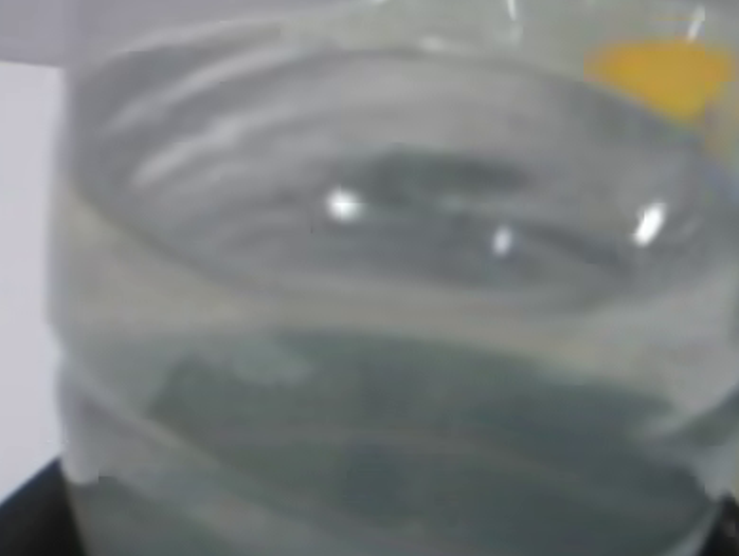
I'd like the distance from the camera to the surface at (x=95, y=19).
About 354 mm from the camera.
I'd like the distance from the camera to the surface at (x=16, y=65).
About 354 mm from the camera.
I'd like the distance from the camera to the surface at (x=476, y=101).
About 316 mm from the camera.
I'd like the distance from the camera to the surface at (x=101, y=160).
About 295 mm from the camera.
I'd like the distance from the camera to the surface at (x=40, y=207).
About 269 mm from the camera.
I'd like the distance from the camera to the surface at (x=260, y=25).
About 341 mm from the camera.
